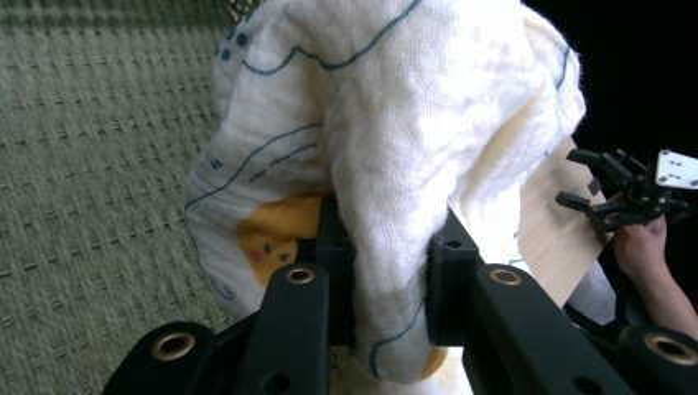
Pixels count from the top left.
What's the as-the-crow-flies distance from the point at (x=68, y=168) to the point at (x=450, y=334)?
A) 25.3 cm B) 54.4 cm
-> A
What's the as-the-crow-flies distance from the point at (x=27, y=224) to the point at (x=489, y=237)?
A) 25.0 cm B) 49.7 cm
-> A
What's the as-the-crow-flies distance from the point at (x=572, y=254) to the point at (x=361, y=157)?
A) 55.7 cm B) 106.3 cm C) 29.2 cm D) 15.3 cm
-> A
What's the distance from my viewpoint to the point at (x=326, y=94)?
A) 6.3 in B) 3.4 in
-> B
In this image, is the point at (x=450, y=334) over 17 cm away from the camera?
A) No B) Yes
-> A
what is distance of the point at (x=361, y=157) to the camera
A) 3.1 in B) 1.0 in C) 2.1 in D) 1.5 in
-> A
